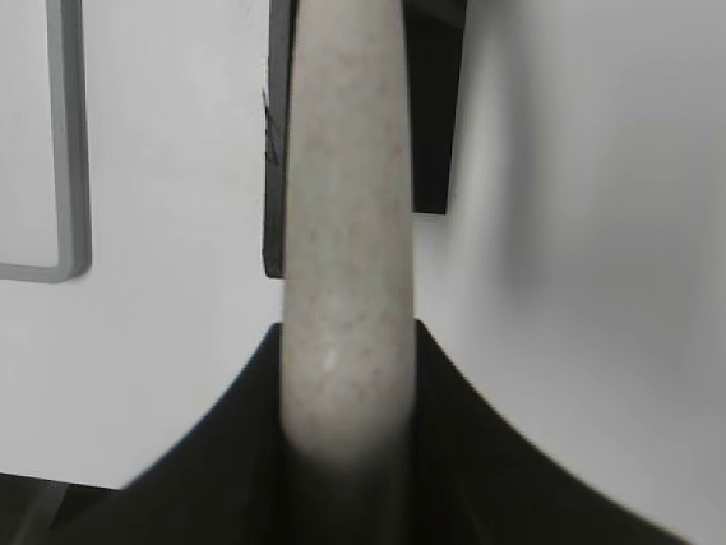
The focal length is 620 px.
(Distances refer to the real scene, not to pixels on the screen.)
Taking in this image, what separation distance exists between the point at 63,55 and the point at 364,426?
0.807 feet

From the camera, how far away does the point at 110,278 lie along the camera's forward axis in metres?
0.297

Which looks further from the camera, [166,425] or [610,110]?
[166,425]

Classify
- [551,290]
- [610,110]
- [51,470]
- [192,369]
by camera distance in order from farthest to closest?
[51,470], [192,369], [551,290], [610,110]

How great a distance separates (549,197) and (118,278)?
0.657ft

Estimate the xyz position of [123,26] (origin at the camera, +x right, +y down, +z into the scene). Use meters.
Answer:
(-0.102, -0.105, 0.263)

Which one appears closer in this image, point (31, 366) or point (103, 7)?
point (103, 7)

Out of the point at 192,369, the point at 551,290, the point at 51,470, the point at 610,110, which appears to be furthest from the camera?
the point at 51,470

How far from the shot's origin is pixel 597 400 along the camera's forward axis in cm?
28.8

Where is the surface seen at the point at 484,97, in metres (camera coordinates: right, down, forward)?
(0.050, -0.072, 0.256)

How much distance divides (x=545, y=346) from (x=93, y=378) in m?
0.217

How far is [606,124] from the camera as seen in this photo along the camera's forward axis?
0.254 m

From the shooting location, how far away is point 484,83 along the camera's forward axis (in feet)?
0.835

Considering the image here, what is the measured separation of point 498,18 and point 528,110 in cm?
3.9

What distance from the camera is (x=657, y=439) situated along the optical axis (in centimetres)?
29.1

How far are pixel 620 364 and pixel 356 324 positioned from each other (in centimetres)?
23.0

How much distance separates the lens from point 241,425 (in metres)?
0.086

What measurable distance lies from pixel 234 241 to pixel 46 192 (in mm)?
87

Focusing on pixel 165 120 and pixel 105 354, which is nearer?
pixel 165 120

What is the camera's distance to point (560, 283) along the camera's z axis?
275mm

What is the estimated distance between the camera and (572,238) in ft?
0.881

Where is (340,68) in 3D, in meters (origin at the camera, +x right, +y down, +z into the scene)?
(-0.003, -0.029, 0.086)

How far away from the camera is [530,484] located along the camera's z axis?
0.070 metres
